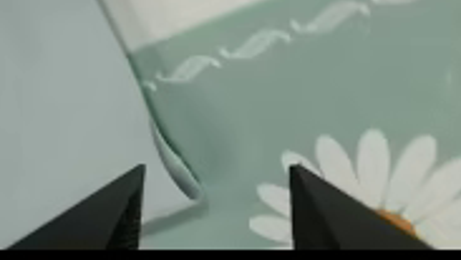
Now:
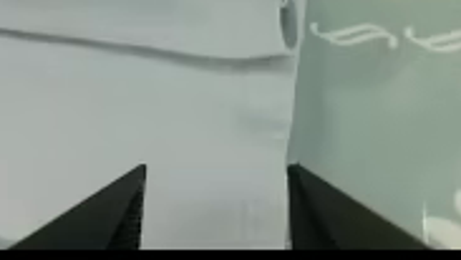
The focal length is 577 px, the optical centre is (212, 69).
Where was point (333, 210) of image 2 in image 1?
on the gripper
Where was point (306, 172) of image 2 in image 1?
on the gripper
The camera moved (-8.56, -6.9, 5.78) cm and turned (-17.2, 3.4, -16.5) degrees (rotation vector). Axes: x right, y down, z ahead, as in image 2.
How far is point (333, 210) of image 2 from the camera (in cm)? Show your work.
Match in image 1: it moves with the camera, so can't triangulate
Depth by eye ≈ 15.5 cm
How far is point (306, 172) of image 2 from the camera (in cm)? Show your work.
Match in image 1: it moves with the camera, so can't triangulate
Depth by eye ≈ 18.7 cm
